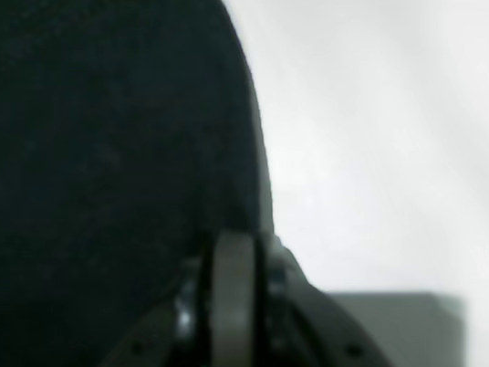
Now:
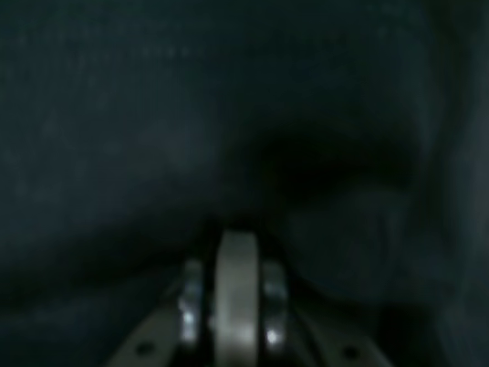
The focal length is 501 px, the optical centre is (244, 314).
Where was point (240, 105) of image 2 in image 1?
out of view
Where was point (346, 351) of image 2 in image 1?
on the gripper
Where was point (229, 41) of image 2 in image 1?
out of view
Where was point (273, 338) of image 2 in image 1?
moved
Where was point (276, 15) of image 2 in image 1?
out of view
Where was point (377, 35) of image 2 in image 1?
out of view
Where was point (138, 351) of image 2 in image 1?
on the gripper
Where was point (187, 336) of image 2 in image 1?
on the gripper
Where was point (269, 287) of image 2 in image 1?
on the gripper
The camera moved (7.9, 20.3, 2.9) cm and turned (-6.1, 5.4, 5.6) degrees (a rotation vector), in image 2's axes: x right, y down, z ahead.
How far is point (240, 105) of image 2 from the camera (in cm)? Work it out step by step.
In image 1: out of view, so can't triangulate
Estimated depth ≈ 11.5 cm
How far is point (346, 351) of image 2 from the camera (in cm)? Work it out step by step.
In image 1: it moves with the camera, so can't triangulate
Estimated depth ≈ 8.5 cm
